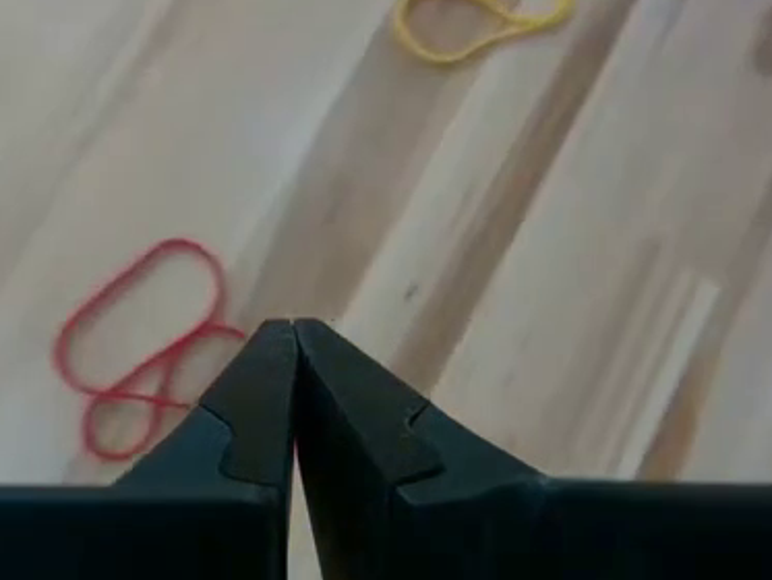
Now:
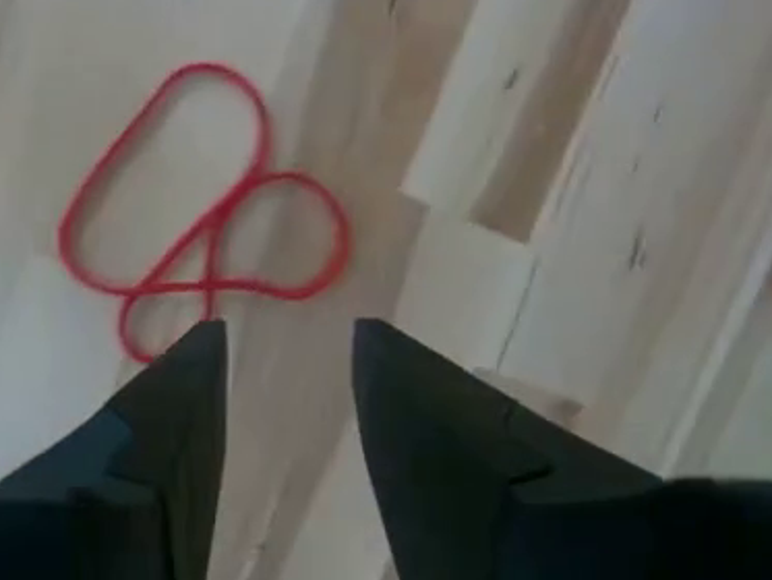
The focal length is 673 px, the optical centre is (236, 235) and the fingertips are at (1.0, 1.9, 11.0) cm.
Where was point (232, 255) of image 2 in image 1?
[180, 381]
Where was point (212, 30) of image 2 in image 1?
[191, 214]
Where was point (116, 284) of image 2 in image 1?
[91, 385]
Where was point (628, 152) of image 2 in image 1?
[501, 369]
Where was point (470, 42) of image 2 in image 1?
[383, 258]
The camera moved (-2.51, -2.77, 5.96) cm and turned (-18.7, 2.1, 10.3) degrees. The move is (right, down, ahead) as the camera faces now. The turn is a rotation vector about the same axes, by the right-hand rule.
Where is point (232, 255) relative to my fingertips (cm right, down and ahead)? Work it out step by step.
Same point in image 1: (180, 381)
Lens distortion: small
With the camera's turn undone = (180, 381) rotated by (18.7, -2.1, -10.3) degrees = (163, 170)
Parallax in y = 170 − 255 = -85 px
Pixels from centre = 170 − 235 = -65 px
Depth = (focal length × move down − pixels from centre × move ahead) ÷ parallax = (673 × (-2.77) − (-65) × 5.96) ÷ (-85) = (-1864.21 − (-387.4)) ÷ (-85) = -1476.81 ÷ (-85) = 17.4 cm
Right of the camera = (x − centre x) × depth ÷ focal length = (232 − 236) × 17.4 ÷ 673 = -0.1 cm
Down from the camera = (y − centre y) × depth ÷ focal length = (255 − 235) × 17.4 ÷ 673 = 0.5 cm
From the fingertips = (right, down, depth) − fingertips = (-0.1, 0.5, 17.4) − (1.0, 1.9, 11.0) = (-1.1, -1.4, 6.4) cm
Is that point where the fingertips would close? no
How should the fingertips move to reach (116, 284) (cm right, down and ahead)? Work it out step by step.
Same point in image 1: (91, 385)
Lens distortion: small
With the camera's turn undone = (91, 385) rotated by (18.7, -2.1, -10.3) degrees = (78, 189)
Parallax in y = 189 − 284 = -95 px
Pixels from centre = 189 − 235 = -46 px
Depth = (focal length × move down − pixels from centre × move ahead) ÷ parallax = (673 × (-2.77) − (-46) × 5.96) ÷ (-95) = (-1864.21 − (-274.16)) ÷ (-95) = -1590.05 ÷ (-95) = 16.7 cm
Right of the camera = (x − centre x) × depth ÷ focal length = (116 − 236) × 16.7 ÷ 673 = -3.0 cm
Down from the camera = (y − centre y) × depth ÷ focal length = (284 − 235) × 16.7 ÷ 673 = 1.2 cm
From the fingertips = (right, down, depth) − fingertips = (-3.0, 1.2, 16.7) − (1.0, 1.9, 11.0) = (-4.0, -0.7, 5.7) cm
Is that point where the fingertips would close? no
